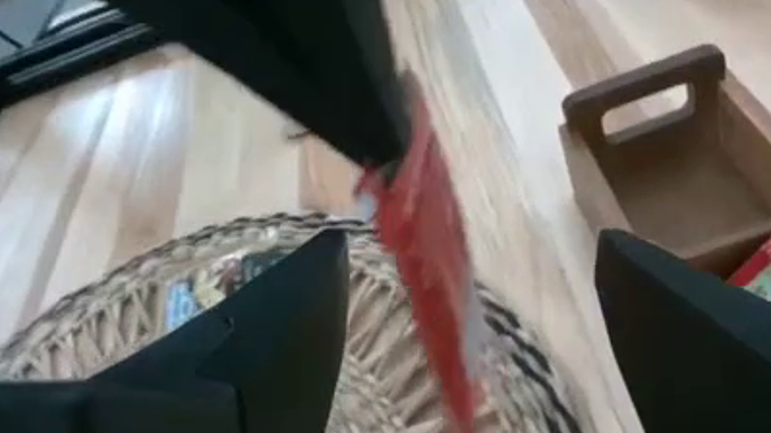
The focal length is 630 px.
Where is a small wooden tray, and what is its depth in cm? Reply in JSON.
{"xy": [696, 178], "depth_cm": 28.8}
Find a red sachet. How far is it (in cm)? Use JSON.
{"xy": [418, 217], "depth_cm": 11.0}
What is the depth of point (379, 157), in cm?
11.8
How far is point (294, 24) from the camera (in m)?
0.105
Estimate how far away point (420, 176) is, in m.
0.114
